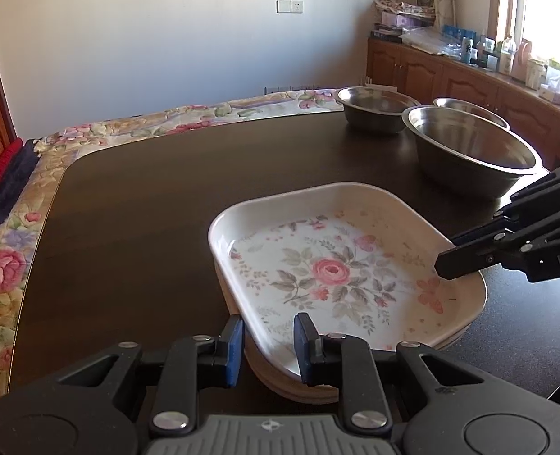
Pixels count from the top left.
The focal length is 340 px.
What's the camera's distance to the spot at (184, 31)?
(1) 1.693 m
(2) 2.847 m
(1) 1.693 m
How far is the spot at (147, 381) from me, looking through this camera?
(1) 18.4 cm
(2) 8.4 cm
(2) 8.4 cm
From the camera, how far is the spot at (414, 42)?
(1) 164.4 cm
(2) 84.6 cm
(1) 164.4 cm
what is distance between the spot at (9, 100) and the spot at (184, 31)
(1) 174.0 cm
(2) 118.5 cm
(2) 118.5 cm
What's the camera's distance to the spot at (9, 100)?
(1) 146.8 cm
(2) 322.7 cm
(1) 146.8 cm
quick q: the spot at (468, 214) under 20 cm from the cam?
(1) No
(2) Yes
(1) No
